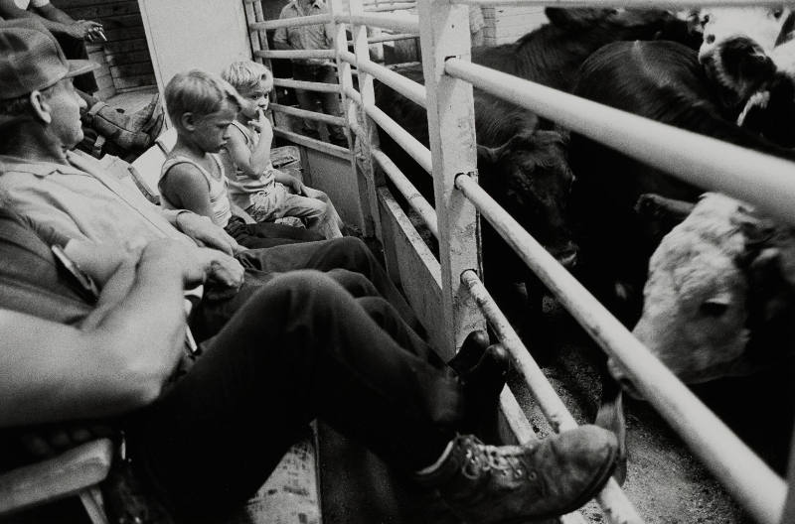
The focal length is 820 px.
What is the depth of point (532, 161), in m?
2.73
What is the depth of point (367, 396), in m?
1.65
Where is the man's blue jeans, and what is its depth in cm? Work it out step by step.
Pixel: (294, 390)
Opposite edges: (130, 447), (431, 348)
Size in pixels = √((431 - 130)² + (447 - 348)²) = 317 px
Physical size ≈ 63.8 cm
Distance = focal length · physical size / size in pixels = 820 · 63.8 / 317 = 165.0 cm
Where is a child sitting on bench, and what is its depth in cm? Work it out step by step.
Pixel: (204, 165)
Opposite edges: (174, 77), (247, 246)
Size in pixels = √((247 - 174)² + (246 - 77)²) = 184 px
Physical size ≈ 56.3 cm
Distance = focal length · physical size / size in pixels = 820 · 56.3 / 184 = 250.9 cm
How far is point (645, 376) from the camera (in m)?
1.41
